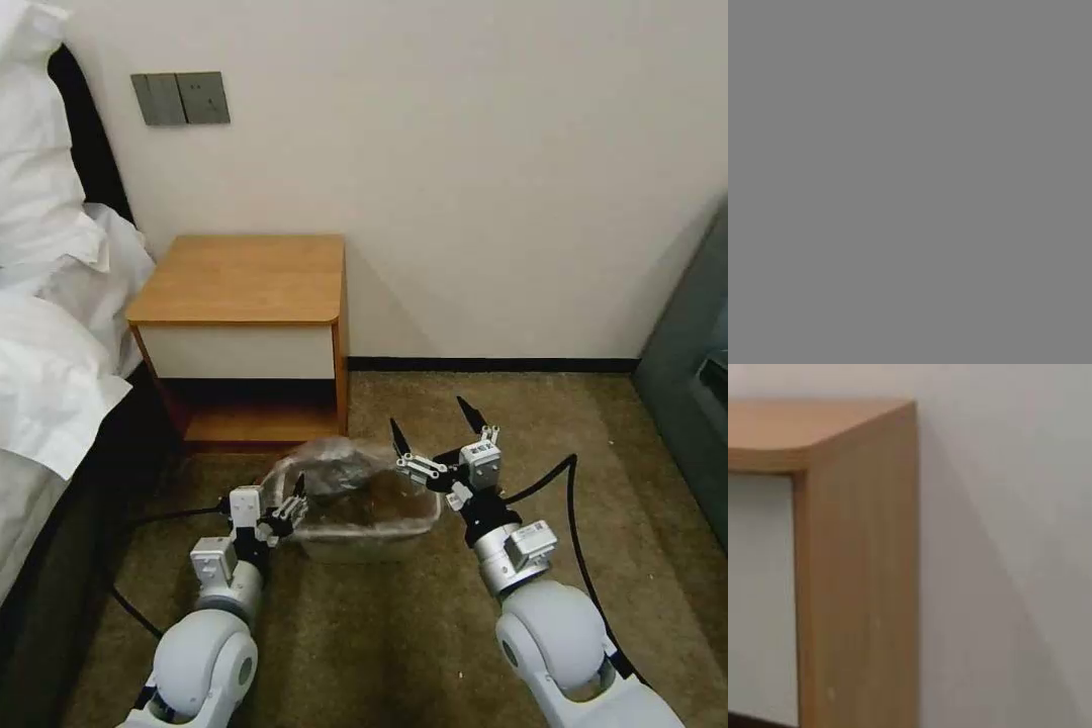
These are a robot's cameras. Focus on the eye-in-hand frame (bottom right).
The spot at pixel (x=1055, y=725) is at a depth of 73.2 cm.
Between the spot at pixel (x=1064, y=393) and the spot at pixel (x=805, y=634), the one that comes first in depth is the spot at pixel (x=805, y=634).
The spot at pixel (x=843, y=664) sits 48.2 cm from the camera.
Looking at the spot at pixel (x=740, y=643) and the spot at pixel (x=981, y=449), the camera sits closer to the spot at pixel (x=740, y=643).
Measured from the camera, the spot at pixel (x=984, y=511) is 70.3 cm away.
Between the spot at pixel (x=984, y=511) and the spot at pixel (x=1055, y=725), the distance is 21.9 cm.
